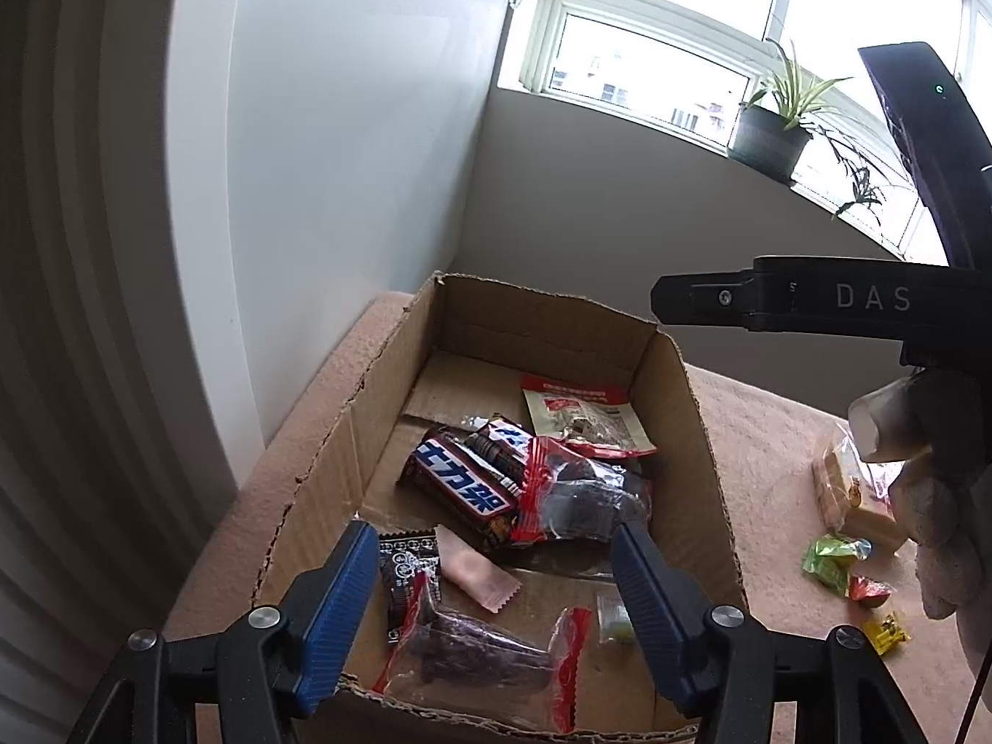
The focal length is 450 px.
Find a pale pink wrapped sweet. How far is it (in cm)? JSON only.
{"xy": [478, 571], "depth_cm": 19.2}
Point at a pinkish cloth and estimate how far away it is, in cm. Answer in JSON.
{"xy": [759, 429], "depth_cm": 34.2}
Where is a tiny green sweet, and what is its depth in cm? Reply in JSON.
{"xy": [615, 619], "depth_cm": 17.8}
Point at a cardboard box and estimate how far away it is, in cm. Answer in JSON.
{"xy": [328, 452], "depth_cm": 16.6}
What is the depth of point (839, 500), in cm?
26.0
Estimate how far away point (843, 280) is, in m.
0.093
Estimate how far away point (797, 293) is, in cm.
10.8
